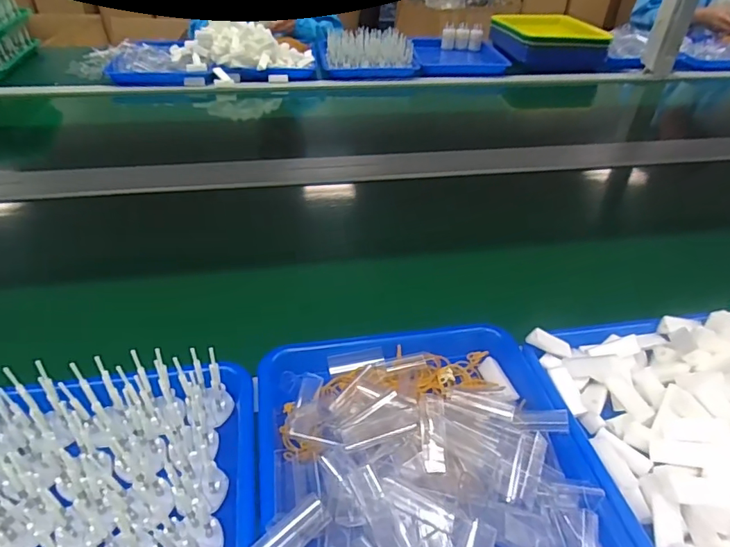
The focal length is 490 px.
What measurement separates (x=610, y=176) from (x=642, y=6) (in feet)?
3.043

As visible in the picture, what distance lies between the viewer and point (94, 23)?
202.3 centimetres

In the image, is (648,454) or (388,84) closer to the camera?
(648,454)

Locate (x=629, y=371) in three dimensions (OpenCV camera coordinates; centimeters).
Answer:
(23.8, 8.8, 44.0)

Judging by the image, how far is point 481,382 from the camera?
18.01 inches

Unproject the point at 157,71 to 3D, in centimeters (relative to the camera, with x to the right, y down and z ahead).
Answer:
(-50.7, -49.3, 119.0)

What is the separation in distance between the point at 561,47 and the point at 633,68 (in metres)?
0.218

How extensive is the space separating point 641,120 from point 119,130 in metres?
1.660

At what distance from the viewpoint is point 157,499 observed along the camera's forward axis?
0.359 meters

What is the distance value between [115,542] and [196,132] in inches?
63.10

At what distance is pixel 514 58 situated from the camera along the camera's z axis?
139.7 cm

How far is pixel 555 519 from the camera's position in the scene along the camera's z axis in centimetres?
33.8

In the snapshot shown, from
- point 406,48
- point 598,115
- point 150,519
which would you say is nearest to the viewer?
point 150,519

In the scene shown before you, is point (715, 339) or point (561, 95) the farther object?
point (561, 95)

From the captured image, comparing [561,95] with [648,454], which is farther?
[561,95]

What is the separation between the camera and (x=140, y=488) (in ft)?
1.187

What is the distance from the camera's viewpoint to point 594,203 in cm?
159.3

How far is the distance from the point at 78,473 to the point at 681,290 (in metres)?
1.148

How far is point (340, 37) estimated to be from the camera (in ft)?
4.311

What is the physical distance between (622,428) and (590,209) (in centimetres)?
134.6

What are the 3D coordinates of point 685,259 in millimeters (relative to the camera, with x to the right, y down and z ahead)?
(696, -31, 1061)

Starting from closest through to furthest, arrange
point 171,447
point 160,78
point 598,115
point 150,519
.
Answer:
1. point 150,519
2. point 171,447
3. point 160,78
4. point 598,115

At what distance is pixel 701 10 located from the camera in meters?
1.828
